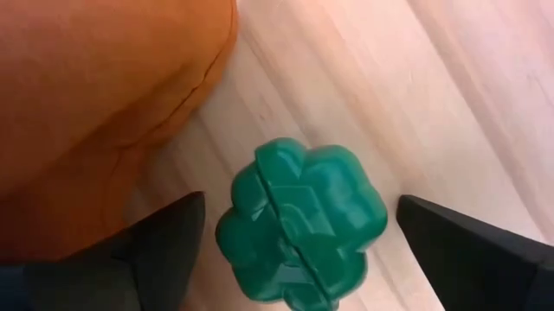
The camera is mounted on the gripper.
| the lumpy green toy vegetable L-R distance from jaws | Left: 5 millimeters. |
